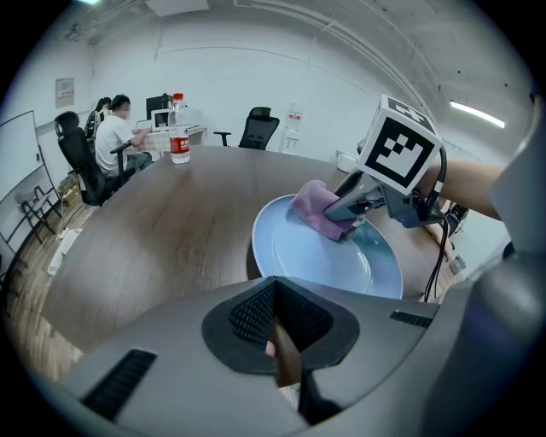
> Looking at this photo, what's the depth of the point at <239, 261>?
About 6.5 in
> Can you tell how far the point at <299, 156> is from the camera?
About 28.4 in
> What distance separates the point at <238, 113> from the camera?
About 79.0 in
